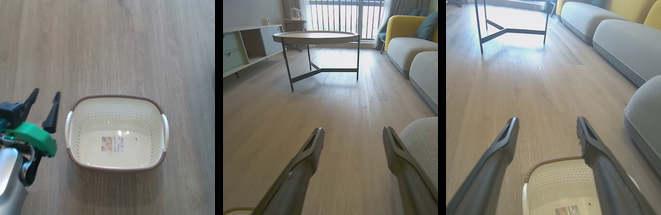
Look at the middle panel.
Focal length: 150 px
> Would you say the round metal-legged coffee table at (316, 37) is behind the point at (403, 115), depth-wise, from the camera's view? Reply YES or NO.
YES
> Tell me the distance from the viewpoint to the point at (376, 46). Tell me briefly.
Looks like 3.10 m.
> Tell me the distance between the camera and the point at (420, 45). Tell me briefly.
1.42 m, roughly.
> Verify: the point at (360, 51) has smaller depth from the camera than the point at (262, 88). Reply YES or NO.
NO
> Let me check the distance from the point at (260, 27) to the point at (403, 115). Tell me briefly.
Around 1.88 m.
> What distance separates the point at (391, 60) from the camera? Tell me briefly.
Depth: 2.02 m.
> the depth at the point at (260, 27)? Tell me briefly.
1.85 m, roughly.
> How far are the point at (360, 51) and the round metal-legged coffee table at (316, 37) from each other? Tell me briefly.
Just about 2.03 m.
